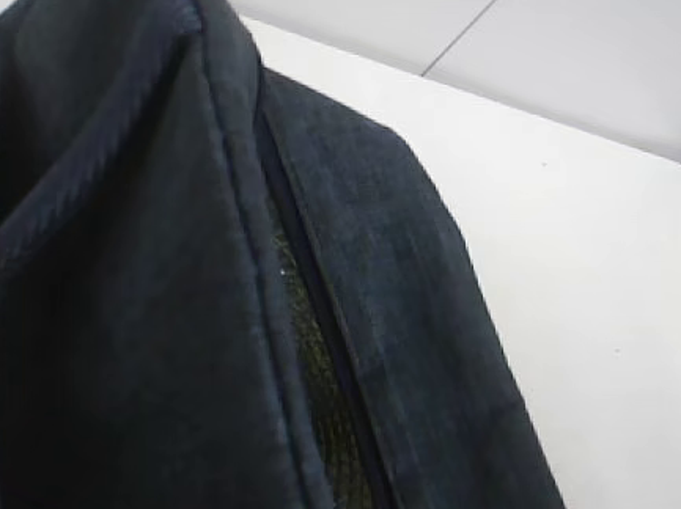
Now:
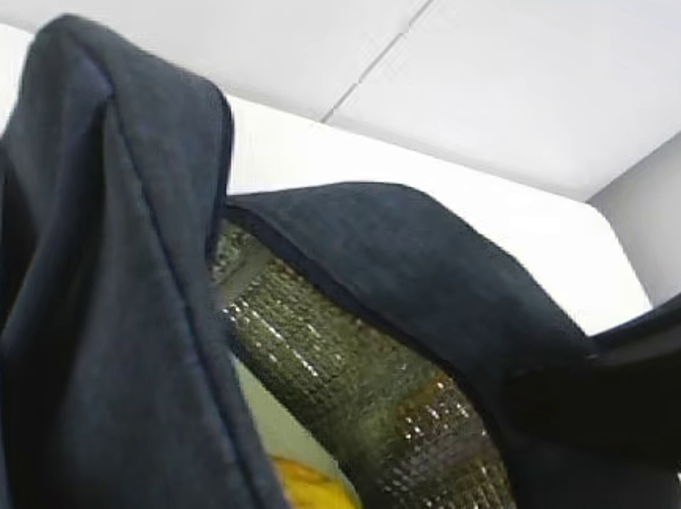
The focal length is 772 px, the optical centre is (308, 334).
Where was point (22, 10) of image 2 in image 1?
out of view
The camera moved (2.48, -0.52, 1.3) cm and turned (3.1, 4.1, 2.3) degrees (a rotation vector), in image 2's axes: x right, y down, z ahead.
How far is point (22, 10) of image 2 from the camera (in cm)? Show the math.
Match in image 1: out of view, so can't triangulate
Estimated depth ≈ 44.3 cm
